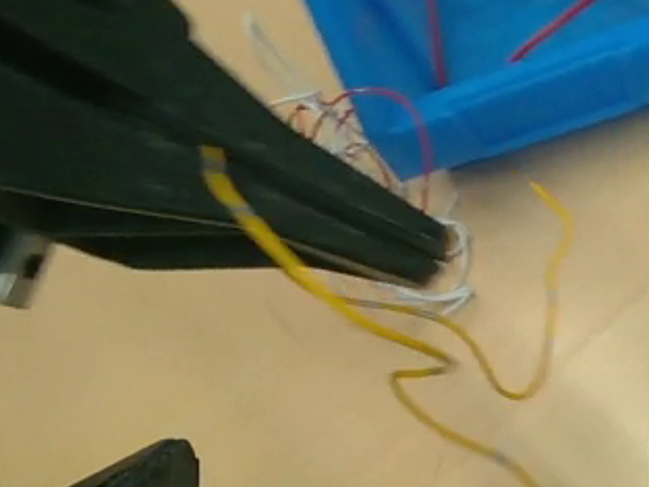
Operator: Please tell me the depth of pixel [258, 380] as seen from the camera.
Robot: around 0.397 m
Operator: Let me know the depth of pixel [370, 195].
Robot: around 0.158 m
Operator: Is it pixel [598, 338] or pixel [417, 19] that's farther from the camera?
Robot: pixel [417, 19]
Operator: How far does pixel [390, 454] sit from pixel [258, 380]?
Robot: around 0.088 m
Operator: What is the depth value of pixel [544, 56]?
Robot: around 0.327 m
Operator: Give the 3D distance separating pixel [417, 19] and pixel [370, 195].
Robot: around 0.286 m
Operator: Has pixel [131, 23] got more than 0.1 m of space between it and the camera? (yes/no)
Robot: yes
